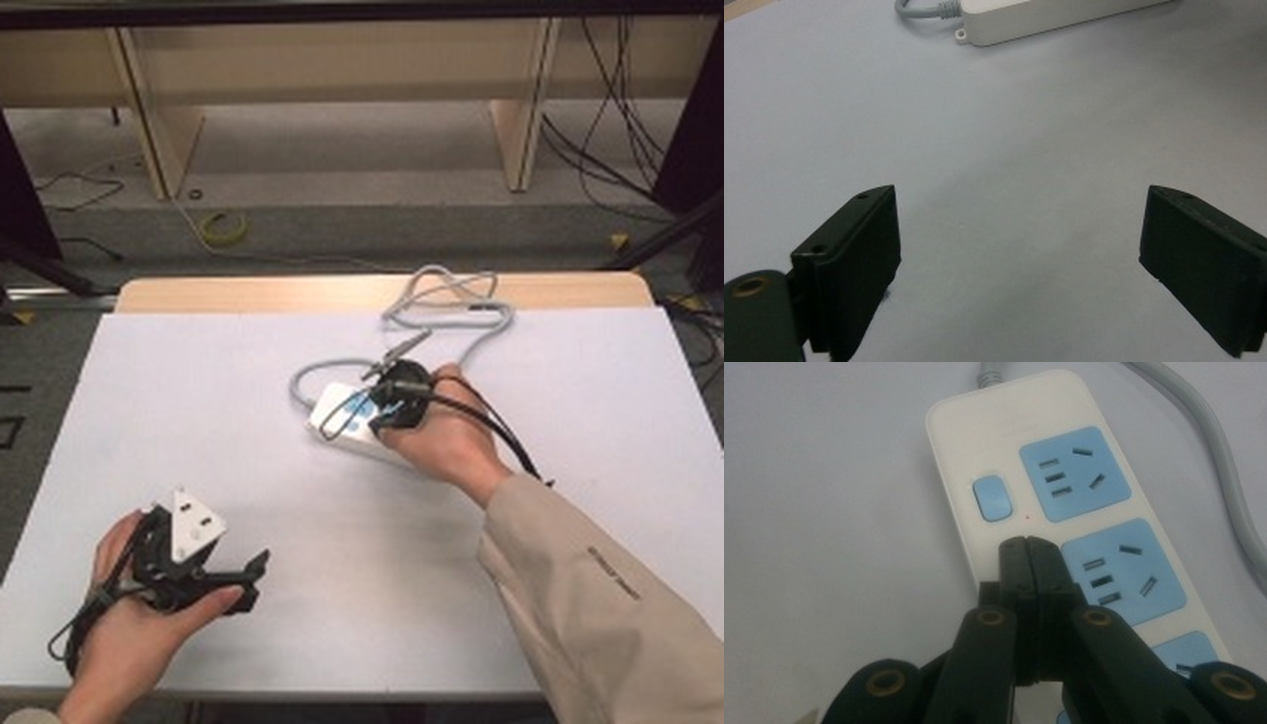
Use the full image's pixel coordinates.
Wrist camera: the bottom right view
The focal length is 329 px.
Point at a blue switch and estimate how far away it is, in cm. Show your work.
Pixel: (991, 498)
Edges: (979, 503), (1007, 492)
Span in the image = sqrt((1007 - 979)^2 + (503 - 492)^2) = 30 px
Physical span: about 1.1 cm
Depth = focal length * physical span / span in the image = 329 * 1.1 / 30 = 12.1 cm
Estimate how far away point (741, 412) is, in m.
0.168
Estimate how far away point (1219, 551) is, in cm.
14.6
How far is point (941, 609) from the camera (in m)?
0.138
